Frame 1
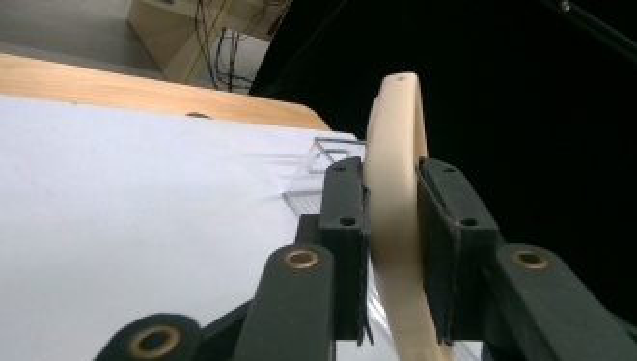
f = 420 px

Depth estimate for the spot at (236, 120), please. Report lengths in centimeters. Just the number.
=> 54.4
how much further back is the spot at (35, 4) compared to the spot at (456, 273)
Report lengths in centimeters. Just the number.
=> 157.6
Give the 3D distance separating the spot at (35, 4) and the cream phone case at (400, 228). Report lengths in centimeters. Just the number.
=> 202.4
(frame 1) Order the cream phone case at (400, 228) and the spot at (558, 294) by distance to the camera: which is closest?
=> spot at (558, 294)
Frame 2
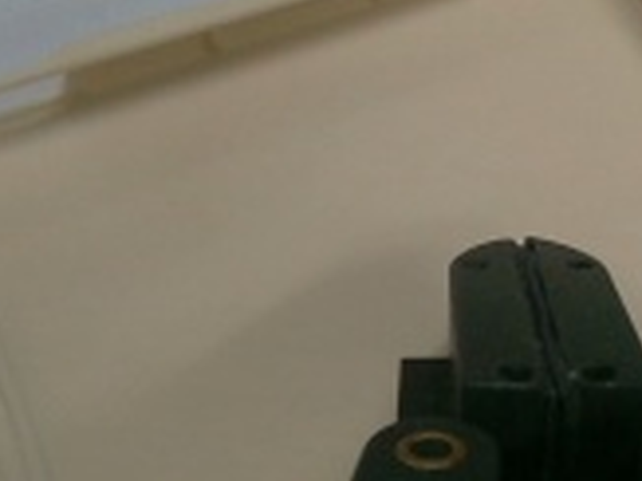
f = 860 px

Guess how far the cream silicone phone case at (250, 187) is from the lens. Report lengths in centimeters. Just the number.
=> 12.5
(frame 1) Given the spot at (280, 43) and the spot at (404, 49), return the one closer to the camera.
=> spot at (404, 49)
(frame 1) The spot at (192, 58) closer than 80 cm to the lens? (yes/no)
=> No.
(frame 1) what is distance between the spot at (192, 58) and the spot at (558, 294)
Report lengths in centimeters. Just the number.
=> 178.4
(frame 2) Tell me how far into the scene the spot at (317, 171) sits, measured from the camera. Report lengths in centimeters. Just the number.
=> 11.8
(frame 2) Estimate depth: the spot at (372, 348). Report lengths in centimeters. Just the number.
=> 10.9
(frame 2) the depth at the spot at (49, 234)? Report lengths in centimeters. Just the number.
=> 11.9
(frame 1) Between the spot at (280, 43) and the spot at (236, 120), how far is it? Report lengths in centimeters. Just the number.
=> 105.4
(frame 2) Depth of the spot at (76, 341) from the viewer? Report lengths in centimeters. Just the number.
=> 11.4
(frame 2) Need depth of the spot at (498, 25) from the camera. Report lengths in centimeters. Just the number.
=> 13.7
